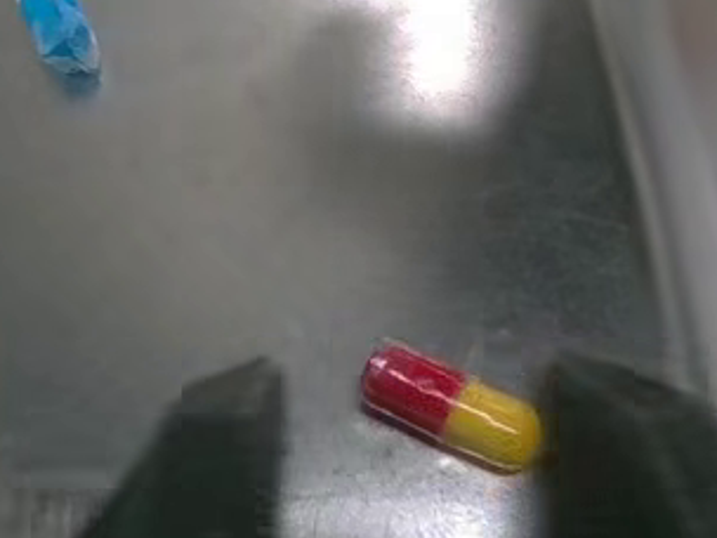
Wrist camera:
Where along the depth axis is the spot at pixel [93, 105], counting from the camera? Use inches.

4.7 inches

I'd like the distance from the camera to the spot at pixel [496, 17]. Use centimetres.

12.6 centimetres

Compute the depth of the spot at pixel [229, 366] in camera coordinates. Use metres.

0.103 metres

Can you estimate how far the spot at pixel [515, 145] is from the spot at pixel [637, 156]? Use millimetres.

15 millimetres

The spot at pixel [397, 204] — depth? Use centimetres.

11.3 centimetres

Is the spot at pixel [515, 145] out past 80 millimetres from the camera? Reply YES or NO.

YES

